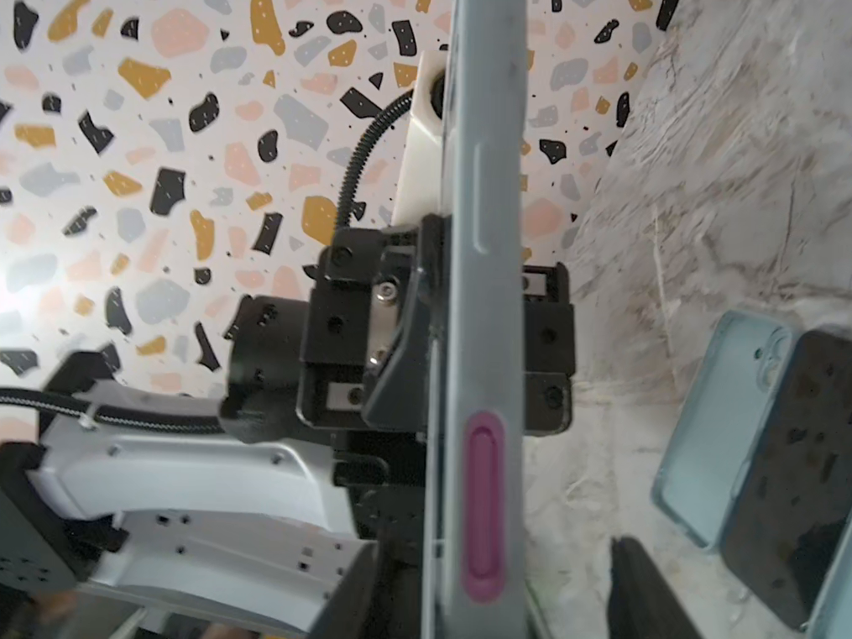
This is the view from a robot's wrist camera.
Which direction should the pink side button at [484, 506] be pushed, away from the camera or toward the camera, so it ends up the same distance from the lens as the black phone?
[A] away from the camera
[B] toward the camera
[A]
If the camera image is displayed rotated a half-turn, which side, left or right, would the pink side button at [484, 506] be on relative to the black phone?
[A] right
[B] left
[A]
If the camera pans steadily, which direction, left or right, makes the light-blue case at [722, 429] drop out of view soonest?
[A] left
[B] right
[A]
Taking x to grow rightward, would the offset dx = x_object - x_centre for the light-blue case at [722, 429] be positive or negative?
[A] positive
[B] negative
[A]
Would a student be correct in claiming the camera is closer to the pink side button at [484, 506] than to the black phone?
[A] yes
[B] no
[A]
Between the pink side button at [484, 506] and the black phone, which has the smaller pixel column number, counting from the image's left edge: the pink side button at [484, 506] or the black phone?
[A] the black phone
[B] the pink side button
[B]
